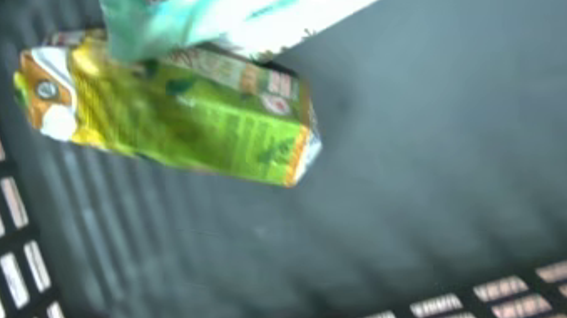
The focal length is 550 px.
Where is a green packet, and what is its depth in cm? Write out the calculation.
Pixel: (203, 111)
Edge pixels: (14, 76), (317, 130)
Span in pixels = √((317 − 14)² + (130 − 76)²) = 308 px
Actual span ≈ 13.9 cm
Distance = focal length × actual span / span in pixels = 550 × 13.9 / 308 = 24.8 cm
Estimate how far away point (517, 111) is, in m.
0.304
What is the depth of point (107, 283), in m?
0.313
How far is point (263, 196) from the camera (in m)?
0.307
